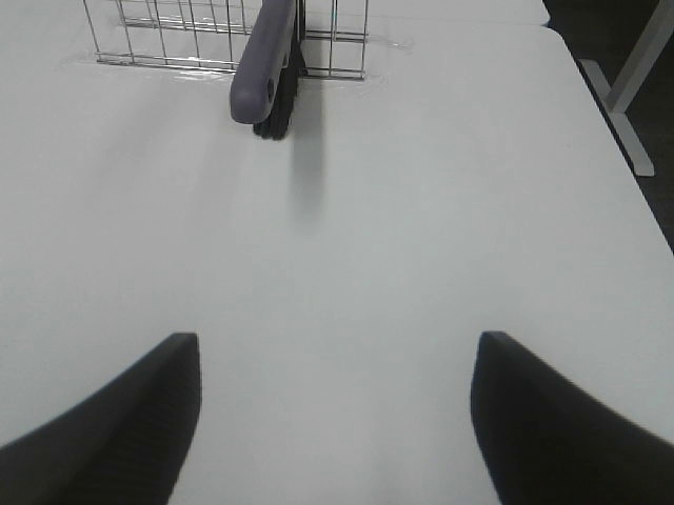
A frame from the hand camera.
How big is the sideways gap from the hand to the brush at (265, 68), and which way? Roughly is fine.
4 cm left.
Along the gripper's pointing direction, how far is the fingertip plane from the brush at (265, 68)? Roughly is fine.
About 28 cm.
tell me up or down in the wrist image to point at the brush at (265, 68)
Up.
